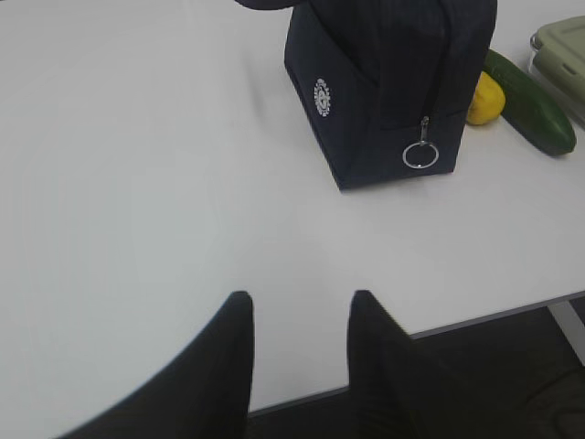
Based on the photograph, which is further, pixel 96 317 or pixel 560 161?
pixel 560 161

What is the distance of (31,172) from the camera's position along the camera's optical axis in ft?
1.13

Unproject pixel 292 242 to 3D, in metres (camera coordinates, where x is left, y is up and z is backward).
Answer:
(0.000, -0.027, -0.318)

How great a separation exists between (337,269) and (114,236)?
157 mm

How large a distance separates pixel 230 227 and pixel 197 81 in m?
0.16

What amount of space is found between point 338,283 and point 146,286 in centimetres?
12.7

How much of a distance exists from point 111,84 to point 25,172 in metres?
0.11

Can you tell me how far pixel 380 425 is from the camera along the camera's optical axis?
0.09 meters

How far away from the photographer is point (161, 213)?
0.33m

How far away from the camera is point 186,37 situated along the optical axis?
0.44 metres

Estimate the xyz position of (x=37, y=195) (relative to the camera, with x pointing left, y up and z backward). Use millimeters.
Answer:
(187, 7, -333)

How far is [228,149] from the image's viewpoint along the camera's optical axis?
365 millimetres

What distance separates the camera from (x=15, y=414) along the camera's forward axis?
25.0 centimetres

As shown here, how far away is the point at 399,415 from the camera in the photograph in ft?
0.23

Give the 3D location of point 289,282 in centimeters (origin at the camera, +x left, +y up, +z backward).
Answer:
(0.2, -5.2, -30.2)

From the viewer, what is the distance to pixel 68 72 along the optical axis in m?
0.41

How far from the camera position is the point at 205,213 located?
329mm

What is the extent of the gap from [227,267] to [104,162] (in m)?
0.14

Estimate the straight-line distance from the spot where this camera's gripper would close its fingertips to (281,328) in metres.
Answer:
0.17

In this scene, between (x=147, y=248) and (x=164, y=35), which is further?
(x=164, y=35)

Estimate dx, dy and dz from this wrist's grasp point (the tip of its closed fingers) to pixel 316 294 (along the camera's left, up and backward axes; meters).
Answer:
(-0.014, -0.028, -0.179)

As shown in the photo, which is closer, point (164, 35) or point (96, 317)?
point (96, 317)

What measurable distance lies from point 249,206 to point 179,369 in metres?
0.26

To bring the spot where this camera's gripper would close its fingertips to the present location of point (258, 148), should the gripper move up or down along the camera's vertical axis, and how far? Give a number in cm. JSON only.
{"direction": "up", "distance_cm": 7.7}

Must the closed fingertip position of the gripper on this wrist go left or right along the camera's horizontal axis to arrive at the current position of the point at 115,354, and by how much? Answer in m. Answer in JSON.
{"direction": "left", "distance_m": 0.108}
